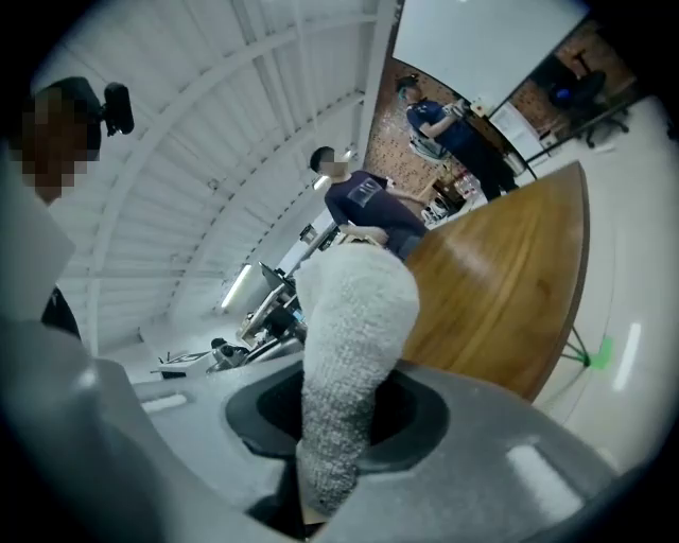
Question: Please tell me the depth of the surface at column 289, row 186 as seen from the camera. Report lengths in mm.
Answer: Roughly 3000 mm from the viewpoint.

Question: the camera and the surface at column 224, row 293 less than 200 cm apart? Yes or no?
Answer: No.

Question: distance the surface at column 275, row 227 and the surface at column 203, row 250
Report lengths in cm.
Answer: Just about 185.8 cm.

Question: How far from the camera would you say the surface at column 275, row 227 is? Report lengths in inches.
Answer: Its depth is about 143.7 in.

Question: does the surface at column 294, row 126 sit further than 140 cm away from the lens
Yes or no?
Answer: Yes.

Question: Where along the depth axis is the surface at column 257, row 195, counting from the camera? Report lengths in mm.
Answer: Somewhere near 2467 mm.

